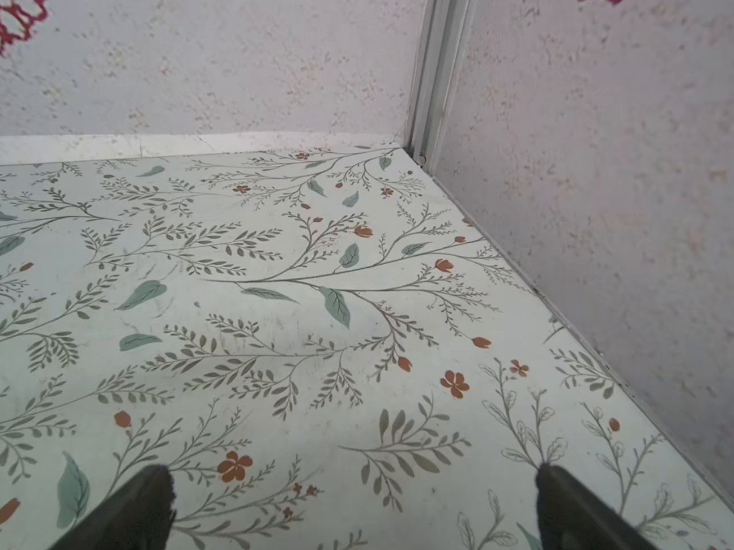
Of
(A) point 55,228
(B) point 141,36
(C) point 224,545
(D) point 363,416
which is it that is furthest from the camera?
(B) point 141,36

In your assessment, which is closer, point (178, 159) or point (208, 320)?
point (208, 320)

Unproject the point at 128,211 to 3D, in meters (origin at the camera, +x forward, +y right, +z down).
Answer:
(0.315, -0.202, -0.051)

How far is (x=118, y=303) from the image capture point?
24.2 cm

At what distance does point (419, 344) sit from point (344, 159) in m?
0.253

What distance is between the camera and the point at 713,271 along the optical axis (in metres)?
0.243

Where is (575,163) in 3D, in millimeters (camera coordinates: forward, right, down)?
(323, 173, -87)

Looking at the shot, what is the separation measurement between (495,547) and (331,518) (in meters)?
0.073

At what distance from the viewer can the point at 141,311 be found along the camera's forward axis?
0.240m

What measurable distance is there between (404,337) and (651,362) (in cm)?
18.8

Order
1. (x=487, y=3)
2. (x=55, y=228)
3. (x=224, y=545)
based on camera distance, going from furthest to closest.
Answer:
(x=487, y=3) → (x=55, y=228) → (x=224, y=545)

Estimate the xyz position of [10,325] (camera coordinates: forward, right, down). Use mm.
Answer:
(220, -213, 28)

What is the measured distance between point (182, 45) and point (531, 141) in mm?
358

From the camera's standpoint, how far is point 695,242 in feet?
0.818

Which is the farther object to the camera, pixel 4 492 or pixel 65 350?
pixel 65 350

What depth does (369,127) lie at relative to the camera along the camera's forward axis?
1.636 ft

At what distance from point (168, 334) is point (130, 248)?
0.094 metres

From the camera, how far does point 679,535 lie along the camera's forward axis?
0.182 meters

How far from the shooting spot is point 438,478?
0.615 ft

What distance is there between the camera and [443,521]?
0.174m

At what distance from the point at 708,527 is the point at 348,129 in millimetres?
460

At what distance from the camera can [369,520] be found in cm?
17.1

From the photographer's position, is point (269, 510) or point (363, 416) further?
point (363, 416)
